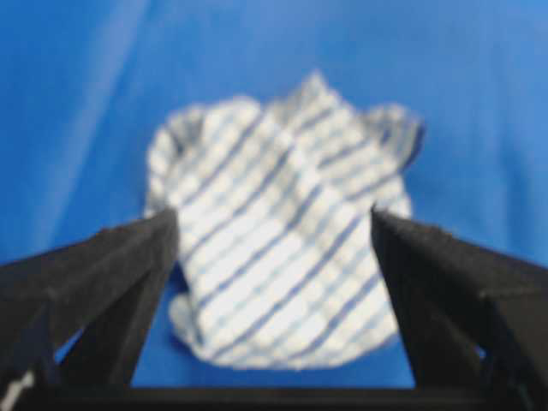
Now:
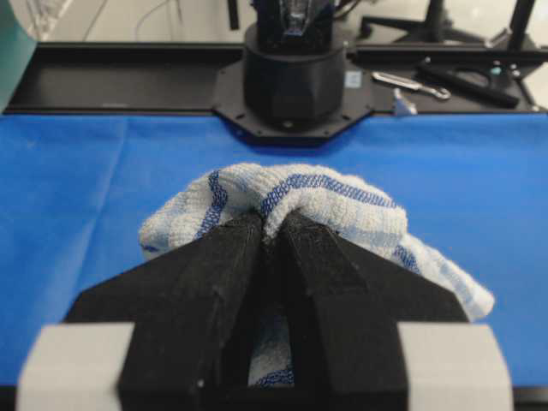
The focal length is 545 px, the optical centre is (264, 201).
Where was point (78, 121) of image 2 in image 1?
out of view
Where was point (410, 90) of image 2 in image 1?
out of view
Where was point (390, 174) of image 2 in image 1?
out of view
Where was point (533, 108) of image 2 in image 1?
out of view
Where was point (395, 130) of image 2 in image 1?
out of view
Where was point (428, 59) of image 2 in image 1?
out of view
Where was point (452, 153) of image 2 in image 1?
out of view
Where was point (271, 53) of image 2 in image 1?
out of view
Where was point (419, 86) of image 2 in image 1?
out of view
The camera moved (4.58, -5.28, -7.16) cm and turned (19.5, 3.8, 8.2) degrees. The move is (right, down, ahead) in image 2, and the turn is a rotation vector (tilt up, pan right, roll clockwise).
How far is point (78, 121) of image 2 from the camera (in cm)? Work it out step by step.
Same point in image 1: out of view, so can't triangulate
Depth: about 68.4 cm
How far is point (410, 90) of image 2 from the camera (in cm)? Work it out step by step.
Same point in image 1: out of view, so can't triangulate
Depth: about 74.9 cm
